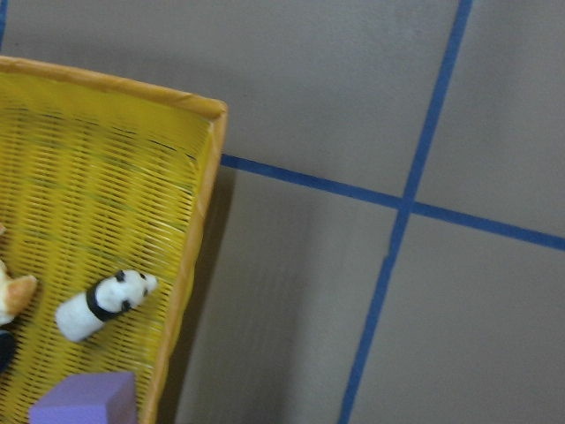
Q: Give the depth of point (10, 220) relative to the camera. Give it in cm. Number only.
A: 37.7
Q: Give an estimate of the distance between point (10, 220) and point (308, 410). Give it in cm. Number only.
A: 32.1
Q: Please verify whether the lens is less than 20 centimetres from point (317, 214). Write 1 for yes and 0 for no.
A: 0
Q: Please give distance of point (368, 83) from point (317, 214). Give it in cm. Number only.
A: 11.6
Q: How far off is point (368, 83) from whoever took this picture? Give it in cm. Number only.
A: 33.5
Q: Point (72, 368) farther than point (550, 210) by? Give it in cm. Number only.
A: 5.5
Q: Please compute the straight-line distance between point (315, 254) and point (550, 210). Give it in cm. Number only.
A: 18.9
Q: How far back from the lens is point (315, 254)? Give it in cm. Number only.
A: 34.8
